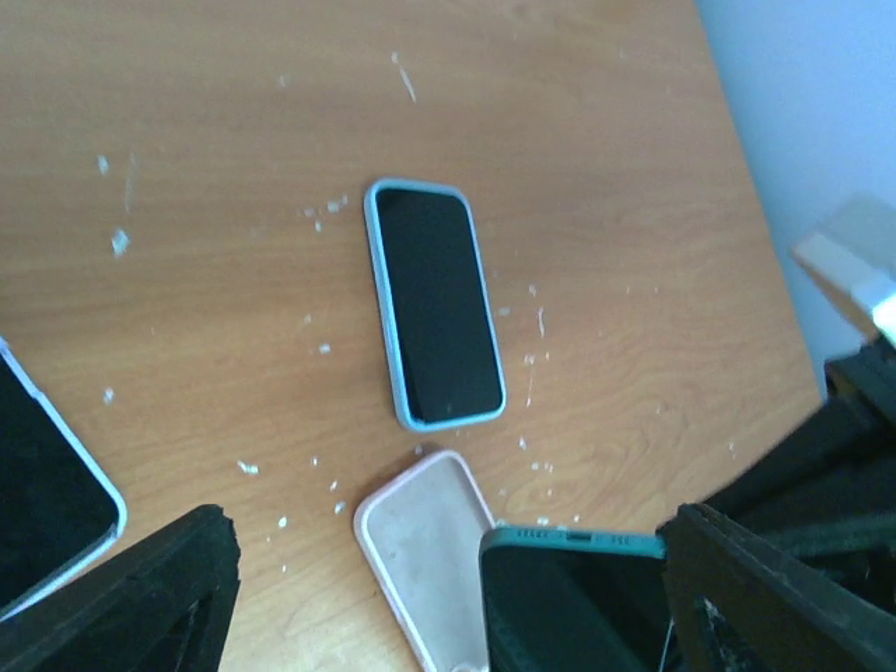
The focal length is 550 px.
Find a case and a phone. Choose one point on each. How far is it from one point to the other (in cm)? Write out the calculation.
Case: pixel (389, 182), depth ≈ 33.3 cm
Phone: pixel (445, 374), depth ≈ 32.5 cm
Offset across the image ≈ 12.1 cm
Depth offset = 33.3 − 32.5 = 0.8 cm
Straight-line distance = √(offset across the image² + depth offset²) = √(12.1² + 0.8²) = 12.1 cm
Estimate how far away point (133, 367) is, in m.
0.24
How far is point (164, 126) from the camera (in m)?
0.28
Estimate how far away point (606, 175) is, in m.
0.49
